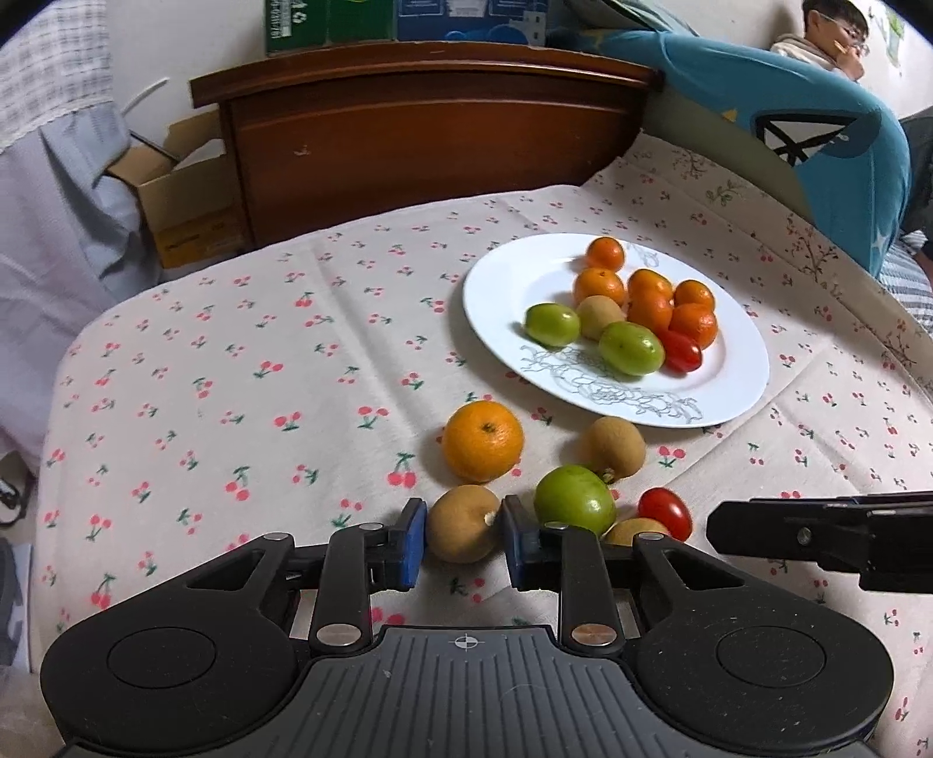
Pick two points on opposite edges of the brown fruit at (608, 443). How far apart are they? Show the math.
Physical span ≈ 2.9 cm
Edge pixels: (590, 425), (637, 472)
Apparent span = sqrt((637 - 590)^2 + (472 - 425)^2) = 66 px
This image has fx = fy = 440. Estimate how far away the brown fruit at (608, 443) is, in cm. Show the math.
Distance = focal length * physical span / apparent span = 440 * 2.9 / 66 = 19.3 cm
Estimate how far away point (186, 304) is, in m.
0.271
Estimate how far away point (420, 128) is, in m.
0.357
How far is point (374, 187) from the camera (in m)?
0.387
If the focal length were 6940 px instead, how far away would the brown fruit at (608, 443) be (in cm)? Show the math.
Distance = focal length * physical span / apparent span = 6940 * 2.9 / 66 = 304.9 cm
